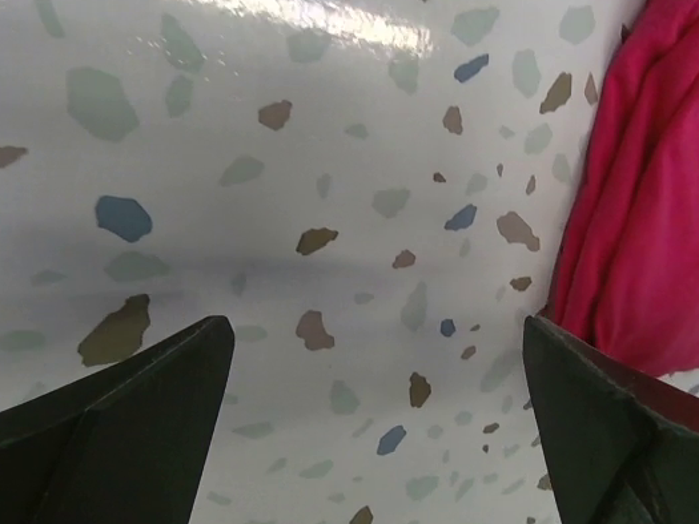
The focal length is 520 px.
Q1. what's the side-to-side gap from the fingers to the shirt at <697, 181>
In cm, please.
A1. Right 14 centimeters.

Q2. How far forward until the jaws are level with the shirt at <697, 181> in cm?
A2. About 9 centimeters.

